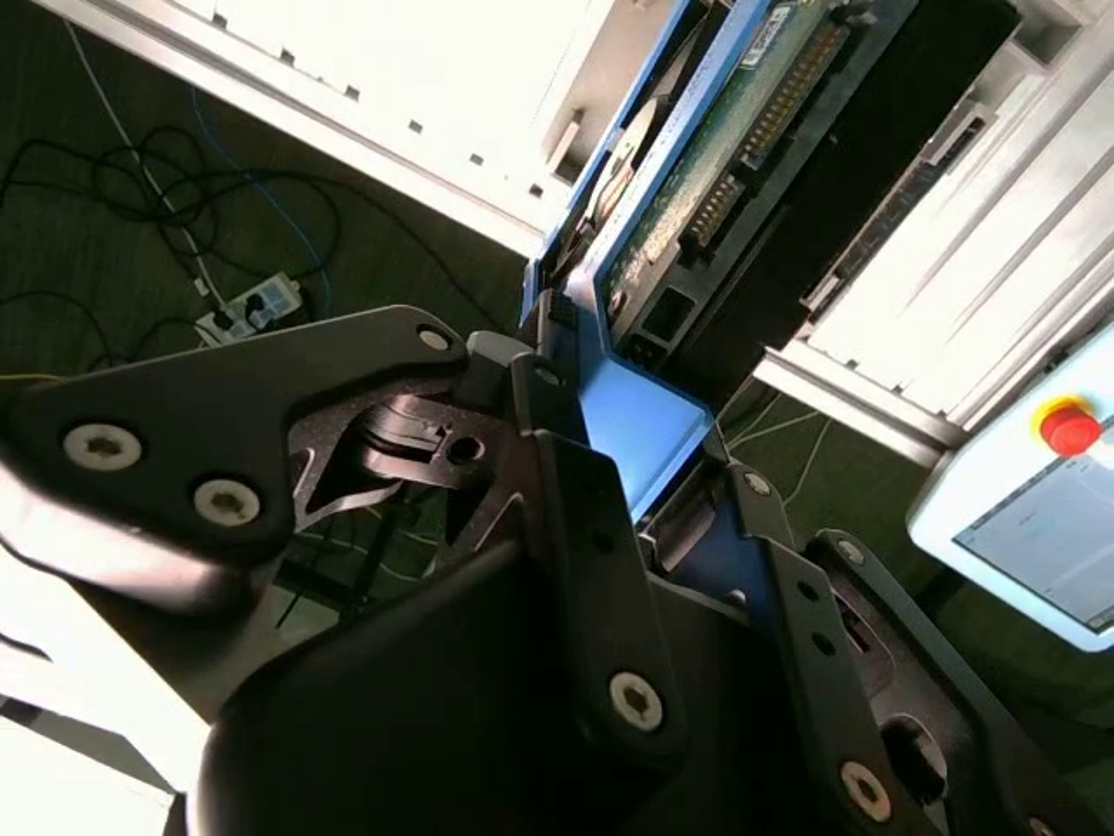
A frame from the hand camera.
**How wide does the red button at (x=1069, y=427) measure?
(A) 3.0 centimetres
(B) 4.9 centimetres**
(A) 3.0 centimetres

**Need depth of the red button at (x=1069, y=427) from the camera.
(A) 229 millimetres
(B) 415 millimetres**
(B) 415 millimetres

